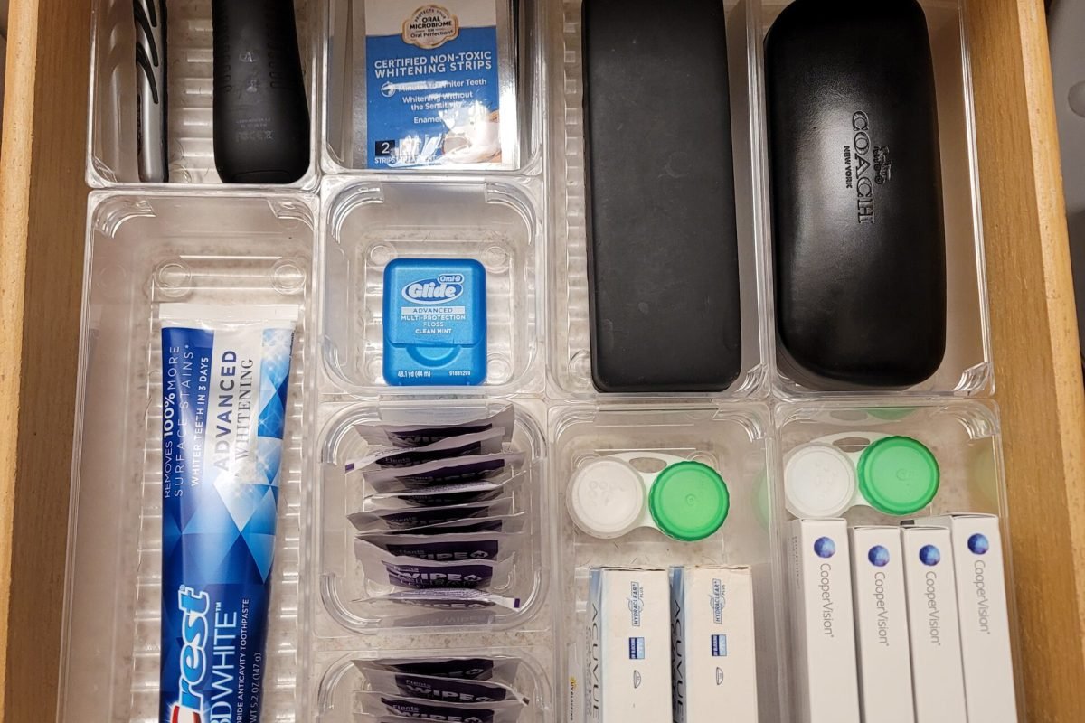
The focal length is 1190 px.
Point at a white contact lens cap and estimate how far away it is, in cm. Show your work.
Location: (607, 498)
Edges: (592, 536), (620, 460)
Size in pixels = sqrt((620 - 592)^2 + (536 - 460)^2) = 81 px
Actual size ≈ 2.9 cm
Distance = focal length * actual size / size in pixels = 1190 * 2.9 / 81 = 42.6 cm
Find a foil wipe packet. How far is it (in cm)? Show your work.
Location: (435, 472)
Edges: (348, 483), (522, 461)
Size in pixels = sqrt((522 - 348)^2 + (483 - 461)^2) = 175 px
Actual size ≈ 5.9 cm
Distance = focal length * actual size / size in pixels = 1190 * 5.9 / 175 = 40.1 cm
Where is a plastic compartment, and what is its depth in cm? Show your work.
Location: (347, 501)
Edges: (313, 522), (549, 531)
Size in pixels = sqrt((549 - 313)^2 + (531 - 522)^2) = 236 px
Actual size ≈ 8.3 cm
Distance = focal length * actual size / size in pixels = 1190 * 8.3 / 236 = 41.9 cm
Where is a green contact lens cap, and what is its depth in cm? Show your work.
Location: (899, 476)
Edges: (859, 458), (937, 492)
Size in pixels = sqrt((937 - 859)^2 + (492 - 458)^2) = 85 px
Actual size ≈ 3.0 cm
Distance = focal length * actual size / size in pixels = 1190 * 3.0 / 85 = 42.0 cm
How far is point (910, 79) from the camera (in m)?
0.409
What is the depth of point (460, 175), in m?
0.412
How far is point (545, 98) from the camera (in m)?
0.424
